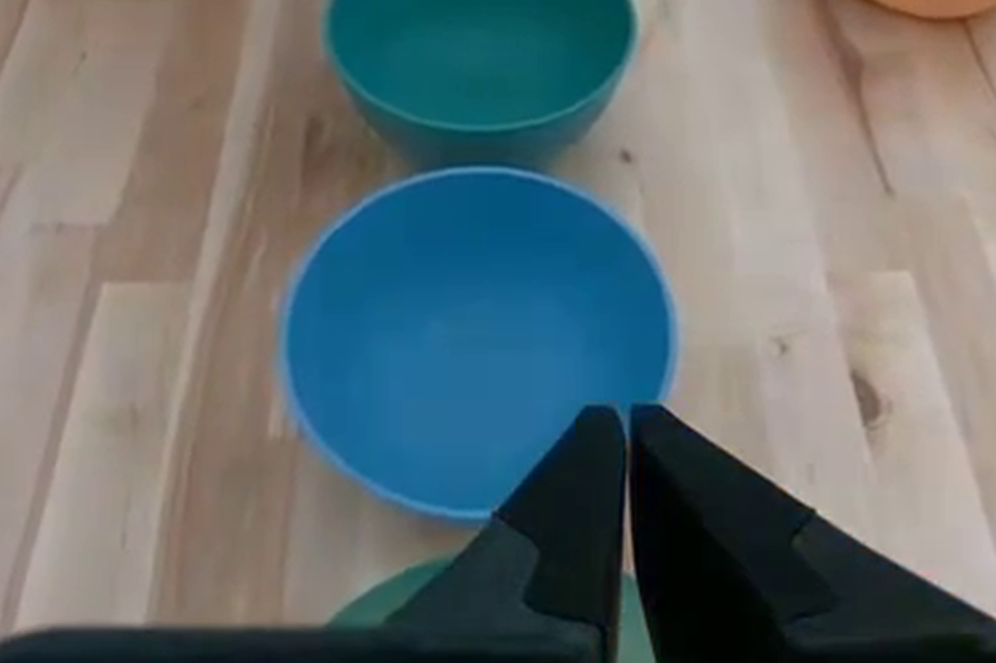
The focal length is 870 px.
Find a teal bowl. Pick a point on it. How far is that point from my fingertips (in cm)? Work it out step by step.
Where the fingertips would meet: at (619, 437), depth ~ 10.9 cm
Teal bowl: at (483, 27), depth ~ 48.0 cm
Forward = object depth - fingertip depth = 48.0 - 10.9 = 37.1 cm
Right of the fingertips ~ -4.0 cm
Down from the fingertips ~ -16.4 cm
Total distance = sqrt(forward**2 + right**2 + down**2) = sqrt(37.1**2 + (-4.0)**2 + (-16.4)**2) = 40.8 cm
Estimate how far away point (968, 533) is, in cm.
36.5
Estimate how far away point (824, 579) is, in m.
0.063
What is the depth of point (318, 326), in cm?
34.5
